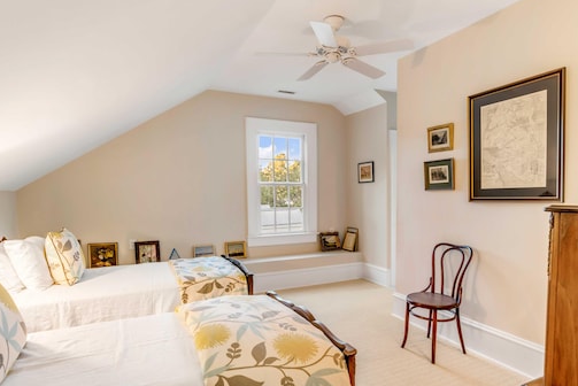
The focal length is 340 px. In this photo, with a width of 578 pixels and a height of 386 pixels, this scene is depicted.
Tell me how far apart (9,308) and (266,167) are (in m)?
3.63

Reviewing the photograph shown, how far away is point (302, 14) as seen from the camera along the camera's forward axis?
8.10ft

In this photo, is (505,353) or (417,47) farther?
(417,47)

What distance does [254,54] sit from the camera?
298 centimetres

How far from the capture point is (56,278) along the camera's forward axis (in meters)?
2.81

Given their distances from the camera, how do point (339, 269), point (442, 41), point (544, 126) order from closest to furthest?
point (544, 126)
point (442, 41)
point (339, 269)

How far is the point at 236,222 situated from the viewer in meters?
4.80

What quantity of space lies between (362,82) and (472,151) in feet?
6.16

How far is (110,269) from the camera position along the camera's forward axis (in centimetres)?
341

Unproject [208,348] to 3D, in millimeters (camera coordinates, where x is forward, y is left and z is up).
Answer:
(1494, 339, -662)

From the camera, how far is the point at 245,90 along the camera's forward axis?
455 cm

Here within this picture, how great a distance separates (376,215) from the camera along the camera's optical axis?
16.0 feet

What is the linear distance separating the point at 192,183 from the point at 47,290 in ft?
7.15

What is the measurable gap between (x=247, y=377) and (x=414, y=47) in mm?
2978

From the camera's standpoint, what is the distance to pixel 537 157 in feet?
7.39

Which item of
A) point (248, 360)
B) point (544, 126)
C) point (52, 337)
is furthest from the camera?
point (544, 126)

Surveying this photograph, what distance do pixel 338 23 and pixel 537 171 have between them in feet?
5.82

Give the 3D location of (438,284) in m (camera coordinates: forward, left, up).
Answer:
(3.03, -1.35, -0.82)

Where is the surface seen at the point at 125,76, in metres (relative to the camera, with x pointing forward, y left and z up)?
(2.30, 1.09, 0.79)

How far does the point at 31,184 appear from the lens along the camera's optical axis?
394cm

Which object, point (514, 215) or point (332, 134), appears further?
point (332, 134)

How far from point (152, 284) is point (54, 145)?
142 centimetres

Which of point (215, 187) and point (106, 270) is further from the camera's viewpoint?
point (215, 187)
